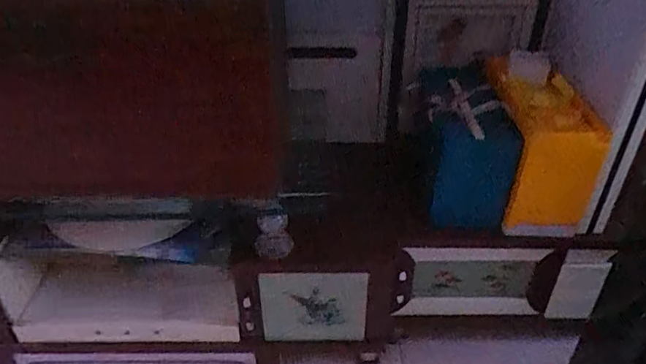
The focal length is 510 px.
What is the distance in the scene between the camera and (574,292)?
1.186 m

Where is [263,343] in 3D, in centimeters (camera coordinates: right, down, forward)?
(-13.9, 37.6, 119.4)

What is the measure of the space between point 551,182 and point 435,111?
0.285 m

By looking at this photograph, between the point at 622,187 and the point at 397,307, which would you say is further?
the point at 397,307

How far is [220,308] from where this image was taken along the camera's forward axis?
45.73 inches

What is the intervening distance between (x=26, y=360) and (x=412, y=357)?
3.006ft

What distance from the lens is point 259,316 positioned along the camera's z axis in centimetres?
115.7

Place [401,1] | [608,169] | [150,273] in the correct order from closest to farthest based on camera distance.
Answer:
[608,169], [150,273], [401,1]

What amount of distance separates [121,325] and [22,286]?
230 millimetres

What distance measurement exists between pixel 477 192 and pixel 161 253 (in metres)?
0.708

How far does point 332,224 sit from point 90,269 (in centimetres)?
55.2

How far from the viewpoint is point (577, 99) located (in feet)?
3.771

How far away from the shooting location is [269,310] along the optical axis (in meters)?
1.142

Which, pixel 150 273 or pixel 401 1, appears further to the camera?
pixel 401 1

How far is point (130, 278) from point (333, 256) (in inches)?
18.15

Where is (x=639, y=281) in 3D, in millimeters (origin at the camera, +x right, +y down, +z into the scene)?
(709, 223, 1146)

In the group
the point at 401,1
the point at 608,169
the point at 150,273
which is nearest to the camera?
the point at 608,169

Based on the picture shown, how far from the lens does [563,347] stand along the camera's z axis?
1.201 metres

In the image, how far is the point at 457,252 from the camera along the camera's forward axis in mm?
1154

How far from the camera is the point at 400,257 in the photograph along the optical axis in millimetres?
1189

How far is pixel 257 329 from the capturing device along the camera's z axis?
3.844ft

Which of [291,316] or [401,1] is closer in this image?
[291,316]

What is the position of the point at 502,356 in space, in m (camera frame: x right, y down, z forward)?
(0.430, 0.418, 1.227)
